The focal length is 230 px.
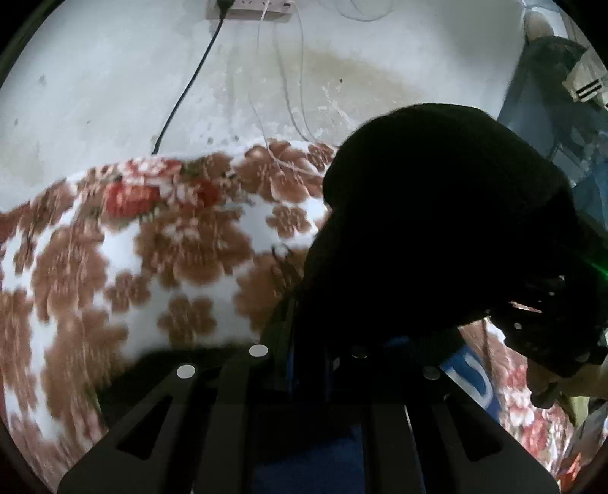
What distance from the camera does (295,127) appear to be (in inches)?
20.95

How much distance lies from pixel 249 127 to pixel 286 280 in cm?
37.4

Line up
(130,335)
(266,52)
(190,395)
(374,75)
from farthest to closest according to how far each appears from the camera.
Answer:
(374,75), (266,52), (130,335), (190,395)

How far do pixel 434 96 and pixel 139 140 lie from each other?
2.874ft

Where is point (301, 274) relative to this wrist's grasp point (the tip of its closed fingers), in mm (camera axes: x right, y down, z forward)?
(-10, 3, 263)

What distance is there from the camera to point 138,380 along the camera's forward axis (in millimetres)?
199

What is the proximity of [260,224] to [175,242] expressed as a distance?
161 mm

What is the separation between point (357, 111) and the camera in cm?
55.3

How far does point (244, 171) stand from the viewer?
48.6 cm

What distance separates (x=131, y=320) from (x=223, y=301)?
0.477 feet

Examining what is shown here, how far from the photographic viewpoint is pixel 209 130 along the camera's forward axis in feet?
1.483

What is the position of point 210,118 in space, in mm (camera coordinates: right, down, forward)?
(-219, -300, 431)

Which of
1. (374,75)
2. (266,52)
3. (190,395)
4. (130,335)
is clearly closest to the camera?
(190,395)

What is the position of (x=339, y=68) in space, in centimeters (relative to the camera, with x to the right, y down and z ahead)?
(7.8, -44.9, 44.1)

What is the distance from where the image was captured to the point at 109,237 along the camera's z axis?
1.000 ft

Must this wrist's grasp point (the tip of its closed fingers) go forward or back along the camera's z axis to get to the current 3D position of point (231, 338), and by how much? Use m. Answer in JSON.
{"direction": "forward", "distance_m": 0.154}

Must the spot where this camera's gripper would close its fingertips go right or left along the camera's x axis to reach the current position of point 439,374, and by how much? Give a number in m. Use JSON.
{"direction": "right", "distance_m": 0.048}

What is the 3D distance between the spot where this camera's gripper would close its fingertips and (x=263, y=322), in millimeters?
203

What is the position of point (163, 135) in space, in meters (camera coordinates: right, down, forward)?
(-0.324, -0.264, 0.406)

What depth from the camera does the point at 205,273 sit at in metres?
0.338

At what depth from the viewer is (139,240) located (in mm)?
326

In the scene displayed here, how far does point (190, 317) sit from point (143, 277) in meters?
0.111

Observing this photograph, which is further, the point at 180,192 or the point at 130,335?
the point at 180,192

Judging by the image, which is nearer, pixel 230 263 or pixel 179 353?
pixel 179 353

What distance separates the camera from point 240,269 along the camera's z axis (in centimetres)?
36.6

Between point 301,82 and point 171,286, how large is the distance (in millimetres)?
505

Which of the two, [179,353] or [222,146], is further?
[222,146]
